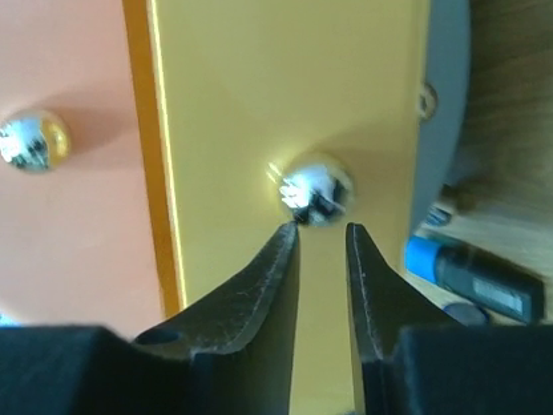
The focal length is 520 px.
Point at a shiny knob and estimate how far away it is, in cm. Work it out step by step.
Location: (35, 142)
Edge pixels: (33, 111), (33, 172)
Size in pixels = 172 − 111 = 61 px
Real size ≈ 2.1 cm
Distance = focal length × real size ÷ size in pixels = 520 × 2.1 ÷ 61 = 17.9 cm
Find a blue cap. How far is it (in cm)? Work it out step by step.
Location: (422, 249)
Edge pixels: (418, 275), (425, 239)
Size in pixels = √((425 − 418)² + (275 − 239)²) = 37 px
Real size ≈ 2.4 cm
Distance = focal length × real size ÷ size in pixels = 520 × 2.4 ÷ 37 = 33.7 cm
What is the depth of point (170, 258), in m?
0.226
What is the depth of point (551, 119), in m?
0.242
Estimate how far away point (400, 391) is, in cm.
3.7
